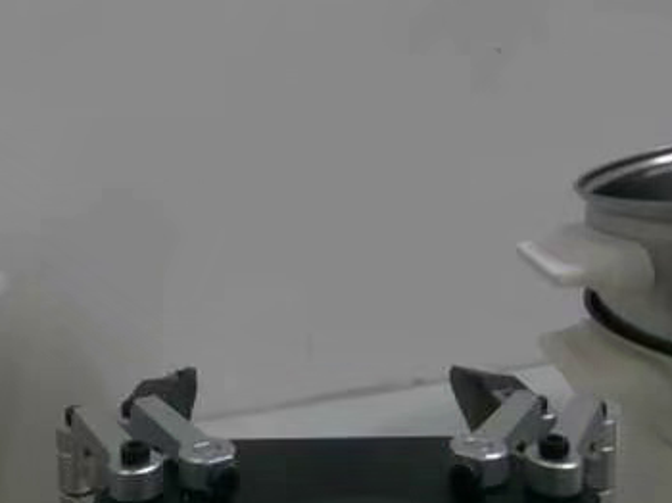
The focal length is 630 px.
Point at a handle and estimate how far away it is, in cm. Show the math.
Pixel: (582, 258)
Edges: (519, 251), (649, 260)
Span in the image = sqrt((649 - 519)^2 + (260 - 251)^2) = 130 px
Physical span: about 7.0 cm
Depth = focal length * physical span / span in the image = 630 * 7.0 / 130 = 33.9 cm
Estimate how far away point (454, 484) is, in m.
0.153
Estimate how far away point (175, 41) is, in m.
0.628
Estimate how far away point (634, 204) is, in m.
0.293
